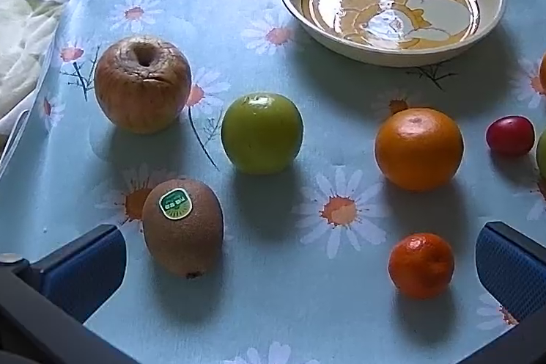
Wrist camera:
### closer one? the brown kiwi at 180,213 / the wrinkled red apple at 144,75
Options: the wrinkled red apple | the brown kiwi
the brown kiwi

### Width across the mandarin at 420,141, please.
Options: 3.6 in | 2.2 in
2.2 in

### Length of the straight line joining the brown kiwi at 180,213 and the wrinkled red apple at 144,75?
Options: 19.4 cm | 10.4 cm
10.4 cm

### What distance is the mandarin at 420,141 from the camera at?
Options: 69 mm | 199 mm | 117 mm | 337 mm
337 mm

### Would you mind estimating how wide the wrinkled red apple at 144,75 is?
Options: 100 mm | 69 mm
69 mm

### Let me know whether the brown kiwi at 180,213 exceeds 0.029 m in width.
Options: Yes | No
Yes

